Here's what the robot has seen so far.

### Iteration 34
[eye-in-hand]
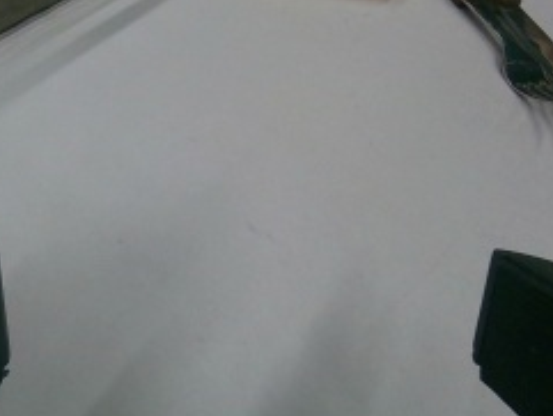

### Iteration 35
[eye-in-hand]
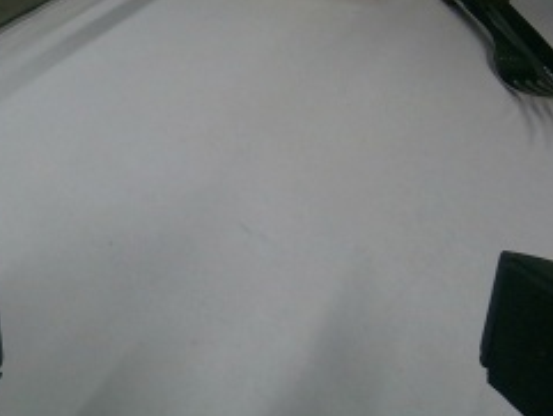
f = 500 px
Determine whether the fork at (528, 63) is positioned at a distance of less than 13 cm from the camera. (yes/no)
No
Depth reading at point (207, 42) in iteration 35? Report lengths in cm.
22.1
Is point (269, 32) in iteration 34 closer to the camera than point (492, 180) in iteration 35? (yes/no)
No
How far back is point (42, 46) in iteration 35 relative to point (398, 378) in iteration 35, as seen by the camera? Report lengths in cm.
5.4
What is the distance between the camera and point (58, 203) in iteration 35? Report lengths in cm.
15.0
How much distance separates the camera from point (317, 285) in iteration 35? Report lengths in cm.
15.3
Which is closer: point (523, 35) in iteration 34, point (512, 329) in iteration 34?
point (512, 329) in iteration 34
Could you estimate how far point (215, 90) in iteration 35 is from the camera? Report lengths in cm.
20.1
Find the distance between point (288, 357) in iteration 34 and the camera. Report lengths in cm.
13.9
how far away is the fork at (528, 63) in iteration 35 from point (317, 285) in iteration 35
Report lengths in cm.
16.8
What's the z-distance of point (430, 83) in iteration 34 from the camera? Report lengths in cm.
23.7
